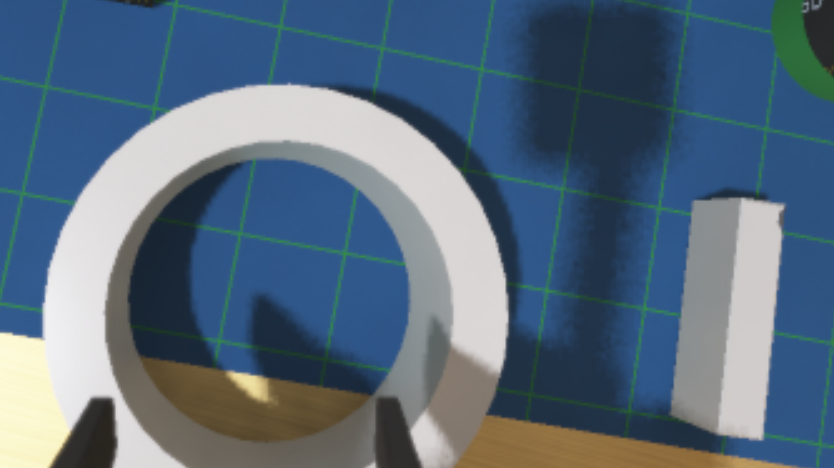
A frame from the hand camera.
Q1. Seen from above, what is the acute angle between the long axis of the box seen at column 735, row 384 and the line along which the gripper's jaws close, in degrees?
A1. 82°.

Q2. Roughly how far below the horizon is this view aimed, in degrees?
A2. 78°.

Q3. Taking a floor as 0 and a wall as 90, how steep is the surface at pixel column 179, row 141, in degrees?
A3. 0°.

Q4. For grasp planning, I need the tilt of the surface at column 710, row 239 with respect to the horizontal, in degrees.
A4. 90°.

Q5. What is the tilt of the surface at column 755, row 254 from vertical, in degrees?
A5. 90°.

